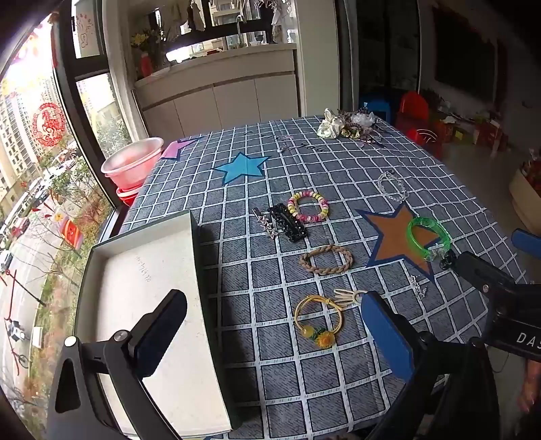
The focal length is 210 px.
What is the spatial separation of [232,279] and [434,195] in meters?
0.390

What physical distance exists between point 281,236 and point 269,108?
4.405 feet

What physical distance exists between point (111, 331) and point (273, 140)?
53.2 cm

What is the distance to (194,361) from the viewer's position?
17.8 cm

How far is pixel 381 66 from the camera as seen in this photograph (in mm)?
1244

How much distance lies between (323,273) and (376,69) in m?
2.009

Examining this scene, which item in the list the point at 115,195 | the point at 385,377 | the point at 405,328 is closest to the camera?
the point at 405,328

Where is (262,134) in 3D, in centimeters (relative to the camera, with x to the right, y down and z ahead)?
(-3.0, -27.5, 54.5)

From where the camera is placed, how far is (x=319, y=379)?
0.160 meters

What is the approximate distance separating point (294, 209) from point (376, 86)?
1.902 metres

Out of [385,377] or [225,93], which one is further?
[225,93]

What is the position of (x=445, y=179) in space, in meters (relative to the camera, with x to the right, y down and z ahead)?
(0.398, -0.120, 0.348)

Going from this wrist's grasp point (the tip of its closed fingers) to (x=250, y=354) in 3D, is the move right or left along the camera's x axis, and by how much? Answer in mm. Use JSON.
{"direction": "left", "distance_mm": 23}

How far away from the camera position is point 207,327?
0.175m

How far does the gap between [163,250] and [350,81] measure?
1491 mm

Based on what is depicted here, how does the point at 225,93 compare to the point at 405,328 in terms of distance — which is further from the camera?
the point at 225,93

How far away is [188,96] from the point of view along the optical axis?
111.6 centimetres

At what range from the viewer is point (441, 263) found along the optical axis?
218 mm

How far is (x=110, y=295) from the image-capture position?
0.233 meters

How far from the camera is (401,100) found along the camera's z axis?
48.94 inches

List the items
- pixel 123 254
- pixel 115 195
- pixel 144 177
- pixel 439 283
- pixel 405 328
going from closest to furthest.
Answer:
pixel 405 328 → pixel 439 283 → pixel 123 254 → pixel 144 177 → pixel 115 195

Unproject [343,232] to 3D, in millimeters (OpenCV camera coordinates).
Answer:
(98, 1, 279)

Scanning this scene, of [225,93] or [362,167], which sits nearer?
[362,167]

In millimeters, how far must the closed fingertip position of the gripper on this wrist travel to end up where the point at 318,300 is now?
102

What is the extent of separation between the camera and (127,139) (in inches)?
45.98

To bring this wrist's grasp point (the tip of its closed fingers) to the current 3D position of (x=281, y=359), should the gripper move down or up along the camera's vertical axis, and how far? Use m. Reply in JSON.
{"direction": "down", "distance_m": 0.091}

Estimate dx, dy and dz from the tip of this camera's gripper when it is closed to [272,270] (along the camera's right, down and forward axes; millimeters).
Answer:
(0, 13, 120)
